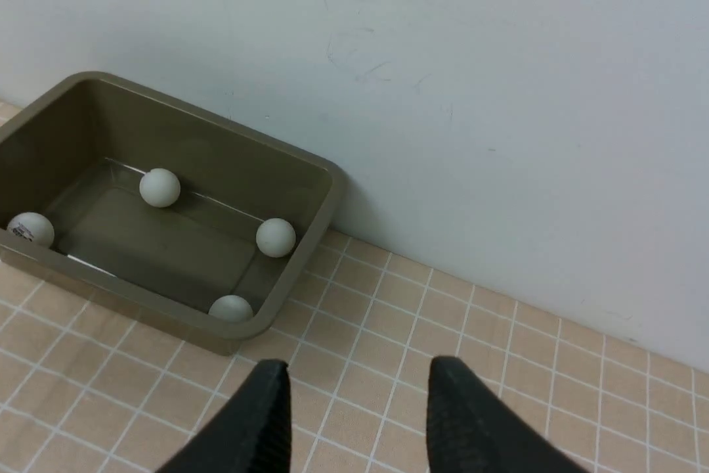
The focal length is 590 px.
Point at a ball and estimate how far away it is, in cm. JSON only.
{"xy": [160, 182], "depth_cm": 61.1}
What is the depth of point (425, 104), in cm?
52.4
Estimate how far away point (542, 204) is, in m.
0.558
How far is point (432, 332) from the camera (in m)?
0.602
